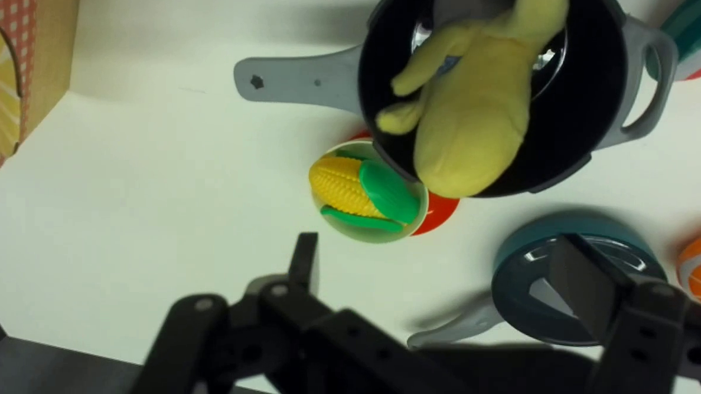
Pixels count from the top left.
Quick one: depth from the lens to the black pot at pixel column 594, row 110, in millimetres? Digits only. 198
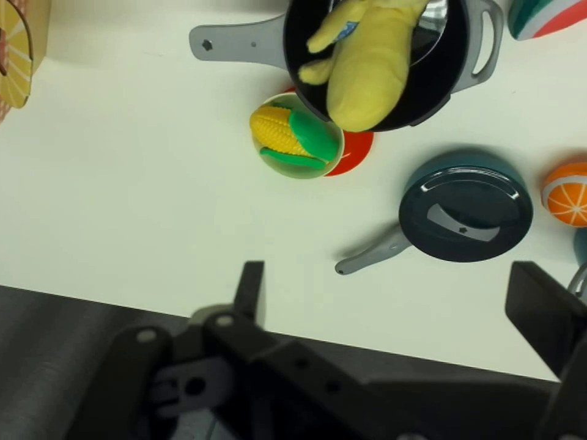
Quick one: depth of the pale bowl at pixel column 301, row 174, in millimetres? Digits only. 395
